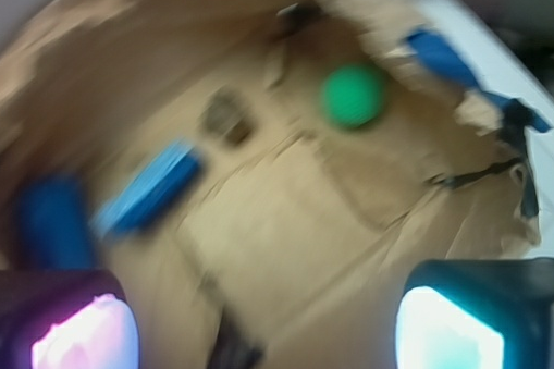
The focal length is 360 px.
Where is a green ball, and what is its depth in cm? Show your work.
Pixel: (351, 96)
Edges: (321, 97), (385, 97)
Apparent span = 385 - 321 = 64 px
Real span ~ 4.1 cm
Depth = focal length * real span / apparent span = 360 * 4.1 / 64 = 23.1 cm
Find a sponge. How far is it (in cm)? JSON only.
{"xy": [147, 191], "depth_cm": 21.0}
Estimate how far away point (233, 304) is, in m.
0.22
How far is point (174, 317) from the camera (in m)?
0.22
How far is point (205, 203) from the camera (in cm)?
23.8
